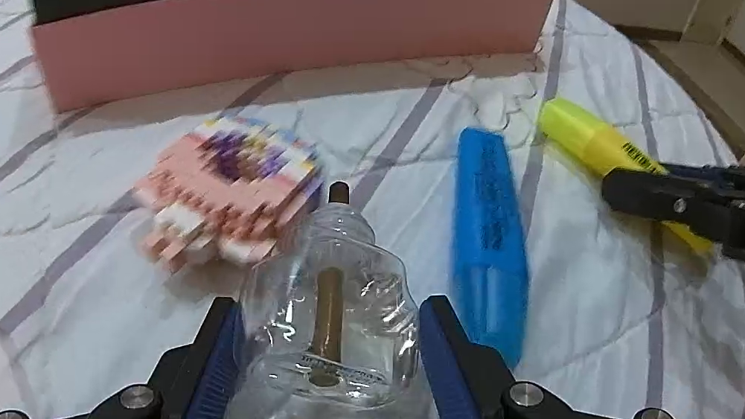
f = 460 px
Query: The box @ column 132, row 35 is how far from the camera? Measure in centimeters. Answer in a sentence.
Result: Looking through the camera, the box @ column 132, row 35 is about 17.7 centimeters away.
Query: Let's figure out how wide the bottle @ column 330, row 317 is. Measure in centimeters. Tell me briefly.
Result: Width-wise, the bottle @ column 330, row 317 comes in at 5.0 centimeters.
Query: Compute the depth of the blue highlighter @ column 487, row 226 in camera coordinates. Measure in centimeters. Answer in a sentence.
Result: Seen from the camera, the blue highlighter @ column 487, row 226 lies at a depth of 14.8 centimeters.
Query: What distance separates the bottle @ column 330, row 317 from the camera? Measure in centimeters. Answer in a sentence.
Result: The distance between the lens and the bottle @ column 330, row 317 is 11.0 centimeters.
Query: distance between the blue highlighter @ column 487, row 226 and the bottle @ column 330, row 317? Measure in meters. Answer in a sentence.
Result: The bottle @ column 330, row 317 lies at a distance from the blue highlighter @ column 487, row 226 of about 0.068 meters.
